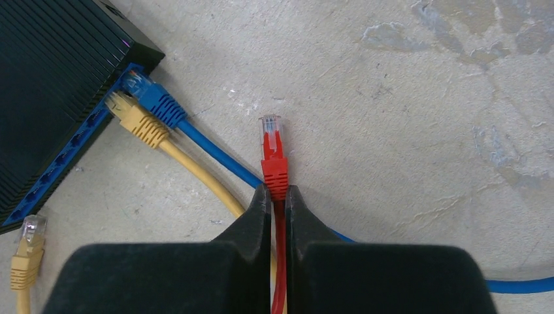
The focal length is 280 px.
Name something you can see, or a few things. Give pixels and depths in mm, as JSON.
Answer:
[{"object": "loose yellow plug", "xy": [27, 252], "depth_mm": 165}]

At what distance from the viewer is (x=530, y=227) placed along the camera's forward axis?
0.479 ft

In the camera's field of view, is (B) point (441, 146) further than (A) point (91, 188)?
No

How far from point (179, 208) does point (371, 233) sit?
110 millimetres

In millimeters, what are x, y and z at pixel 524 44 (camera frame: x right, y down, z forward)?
(119, -57, 137)

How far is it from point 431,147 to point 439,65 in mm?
41

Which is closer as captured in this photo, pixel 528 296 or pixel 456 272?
pixel 456 272

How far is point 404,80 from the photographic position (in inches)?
5.70

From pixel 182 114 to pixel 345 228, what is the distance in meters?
0.11

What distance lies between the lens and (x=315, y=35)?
147 mm

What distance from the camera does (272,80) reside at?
15.2 centimetres

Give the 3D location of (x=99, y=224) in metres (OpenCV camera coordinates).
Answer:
(-0.112, 0.039, 0.172)

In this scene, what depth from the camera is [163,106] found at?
0.14m

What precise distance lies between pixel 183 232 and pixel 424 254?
15.6 centimetres

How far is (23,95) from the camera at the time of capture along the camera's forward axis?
138 mm

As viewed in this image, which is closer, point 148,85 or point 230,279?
point 230,279

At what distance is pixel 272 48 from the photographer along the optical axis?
150mm

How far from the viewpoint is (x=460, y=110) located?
0.14m
